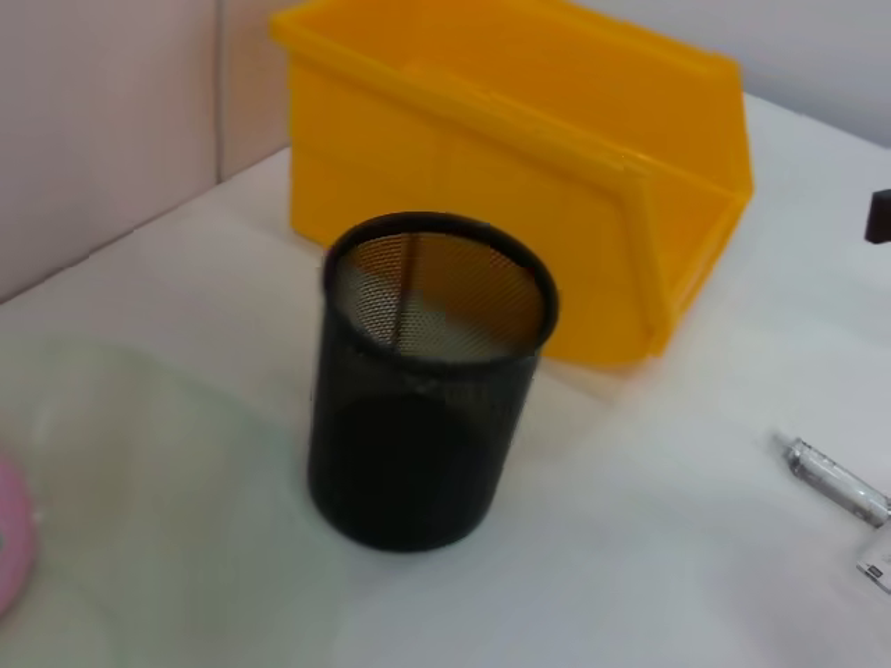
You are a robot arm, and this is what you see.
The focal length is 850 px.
Please, the length of the pen holder? Roughly 129 millimeters at its longest.
I need the width of the pen holder. 75 millimeters
How far is the pen holder from me, looking through this camera? It's 278 millimeters away.
What's the depth of the trash can in this frame? 299 millimeters or so.
